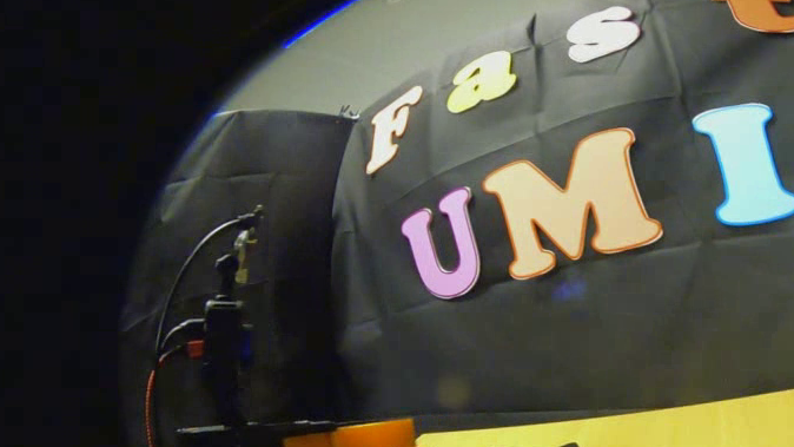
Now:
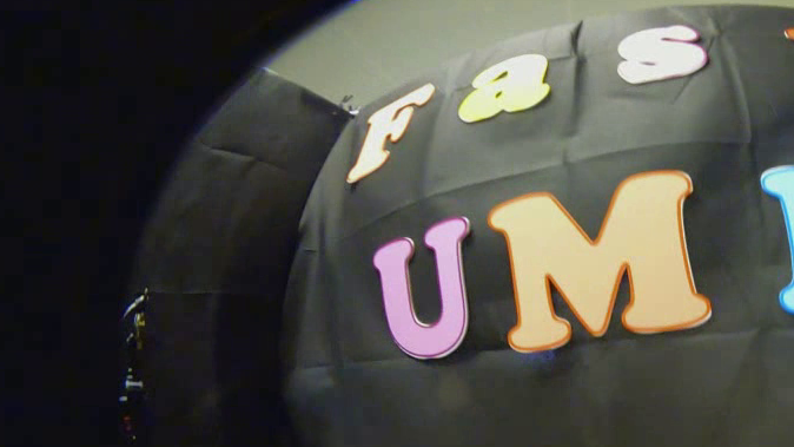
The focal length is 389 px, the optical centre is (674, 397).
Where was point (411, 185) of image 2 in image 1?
[422, 168]
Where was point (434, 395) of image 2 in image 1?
[461, 326]
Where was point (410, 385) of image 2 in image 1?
[442, 321]
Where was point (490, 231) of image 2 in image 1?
[486, 194]
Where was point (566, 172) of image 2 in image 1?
[538, 141]
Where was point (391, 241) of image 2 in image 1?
[414, 212]
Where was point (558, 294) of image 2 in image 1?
[542, 232]
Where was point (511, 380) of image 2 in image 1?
[517, 304]
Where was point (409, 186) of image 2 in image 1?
[420, 169]
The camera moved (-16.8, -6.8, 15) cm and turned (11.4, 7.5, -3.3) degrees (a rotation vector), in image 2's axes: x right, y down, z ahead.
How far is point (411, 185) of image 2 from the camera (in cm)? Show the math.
In image 1: (422, 168)
Lens distortion: too large to triangulate
Depth by eye: about 60.9 cm
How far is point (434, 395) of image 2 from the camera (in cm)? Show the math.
In image 1: (461, 326)
Lens distortion: too large to triangulate
Depth by eye: about 70.3 cm
